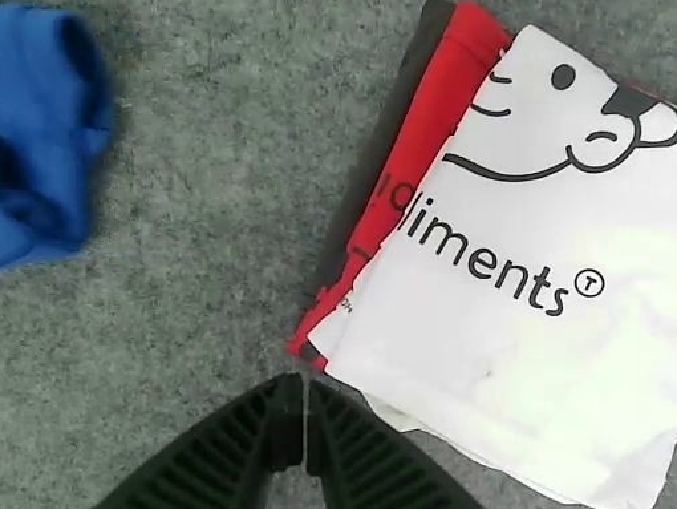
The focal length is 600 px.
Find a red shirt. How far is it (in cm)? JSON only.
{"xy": [438, 124], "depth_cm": 25.4}
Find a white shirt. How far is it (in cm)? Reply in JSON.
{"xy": [544, 297], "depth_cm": 24.6}
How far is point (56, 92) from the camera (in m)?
0.230
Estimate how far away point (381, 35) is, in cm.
27.7
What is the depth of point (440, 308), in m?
0.242
